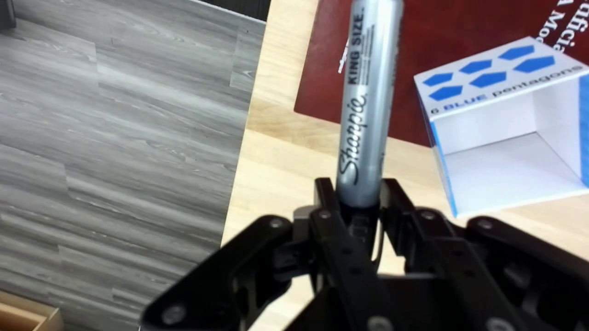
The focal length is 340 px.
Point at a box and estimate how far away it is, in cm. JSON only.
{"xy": [501, 77], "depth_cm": 22.6}
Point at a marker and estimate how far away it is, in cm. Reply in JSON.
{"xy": [366, 101], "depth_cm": 13.8}
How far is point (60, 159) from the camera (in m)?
1.705
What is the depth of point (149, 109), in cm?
143.5
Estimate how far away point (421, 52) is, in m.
0.289
